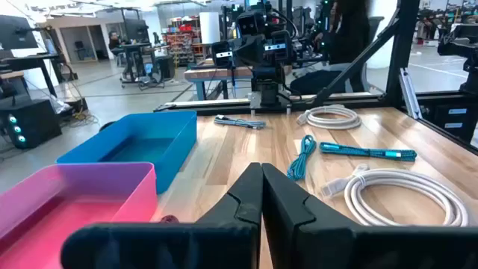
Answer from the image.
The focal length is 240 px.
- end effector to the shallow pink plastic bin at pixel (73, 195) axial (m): 0.240
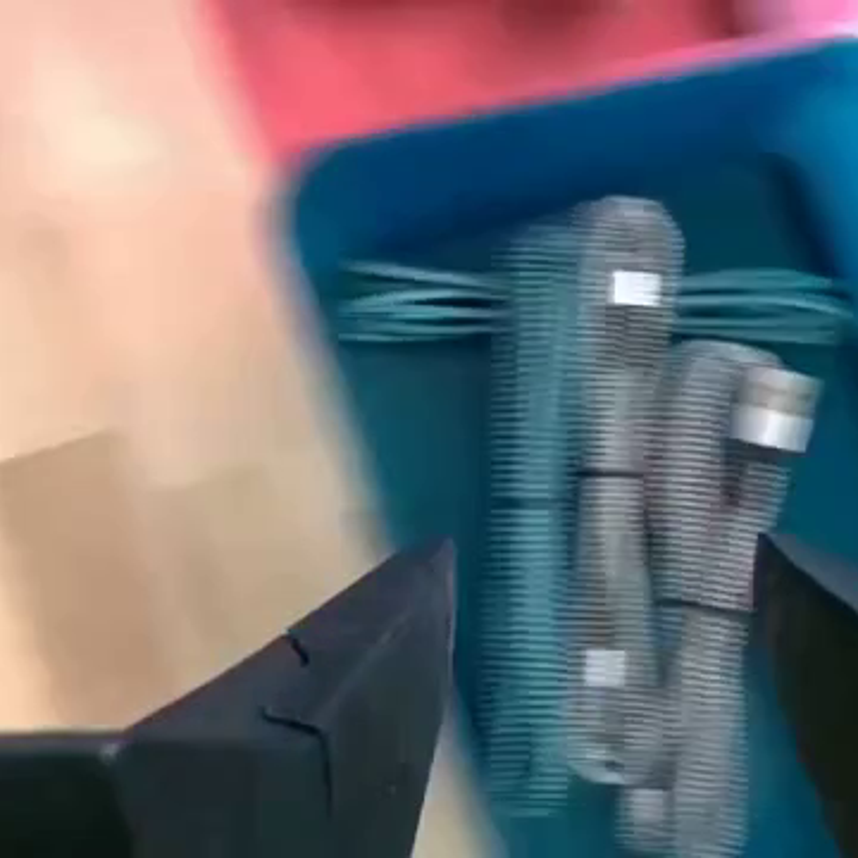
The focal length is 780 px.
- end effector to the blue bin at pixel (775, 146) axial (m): 0.181
